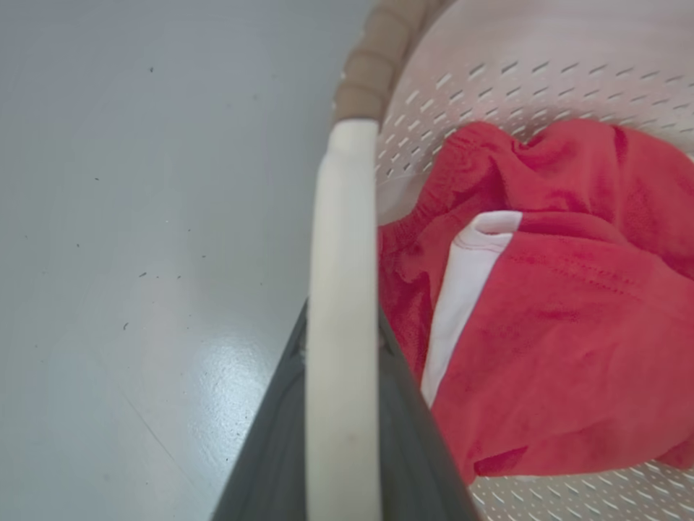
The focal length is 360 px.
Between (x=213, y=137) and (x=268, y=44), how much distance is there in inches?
2.75

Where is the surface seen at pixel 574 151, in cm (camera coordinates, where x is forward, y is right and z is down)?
(13.8, 9.2, -4.4)

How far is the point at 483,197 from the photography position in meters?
0.150

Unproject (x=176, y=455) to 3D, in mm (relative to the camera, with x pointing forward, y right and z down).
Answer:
(208, -102, 117)

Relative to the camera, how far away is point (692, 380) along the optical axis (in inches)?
5.61

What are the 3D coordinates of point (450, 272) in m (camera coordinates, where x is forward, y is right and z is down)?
(0.152, 0.045, 0.005)

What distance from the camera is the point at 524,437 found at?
5.79 inches

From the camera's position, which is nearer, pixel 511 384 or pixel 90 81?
pixel 511 384

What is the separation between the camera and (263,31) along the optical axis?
8.50 inches

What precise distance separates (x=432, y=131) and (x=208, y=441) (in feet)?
0.700

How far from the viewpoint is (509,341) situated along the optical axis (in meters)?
0.143

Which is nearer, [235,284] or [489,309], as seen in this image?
[489,309]

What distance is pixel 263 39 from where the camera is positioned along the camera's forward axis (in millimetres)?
216

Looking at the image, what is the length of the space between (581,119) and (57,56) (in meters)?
0.298

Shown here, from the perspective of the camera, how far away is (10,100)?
204mm

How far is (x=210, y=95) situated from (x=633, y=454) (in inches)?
11.69

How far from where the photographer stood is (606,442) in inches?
6.04

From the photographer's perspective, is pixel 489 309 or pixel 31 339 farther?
pixel 31 339

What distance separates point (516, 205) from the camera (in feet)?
0.459

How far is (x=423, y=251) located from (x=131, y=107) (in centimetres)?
19.8

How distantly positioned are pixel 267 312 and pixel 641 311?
185 mm
